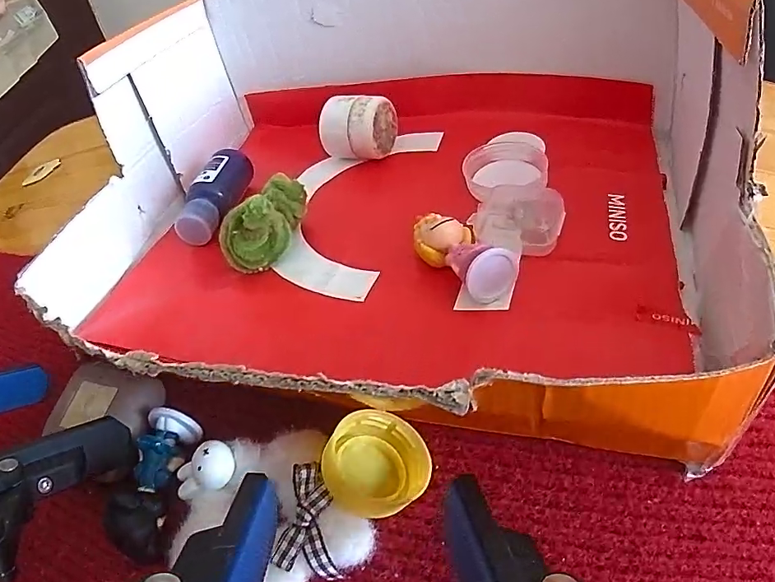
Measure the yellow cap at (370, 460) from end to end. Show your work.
True size ≈ 3.1 cm
Edges: (342, 419), (404, 507)
Apparent size = sqrt((404 - 342)^2 + (507 - 419)^2) = 108 px
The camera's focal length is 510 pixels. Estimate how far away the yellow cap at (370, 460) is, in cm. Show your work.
Distance from the camera = focal length * true size / apparent size = 510 * 3.1 / 108 = 14.6 cm
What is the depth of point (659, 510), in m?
0.12
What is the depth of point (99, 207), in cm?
22.9
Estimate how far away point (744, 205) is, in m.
0.12
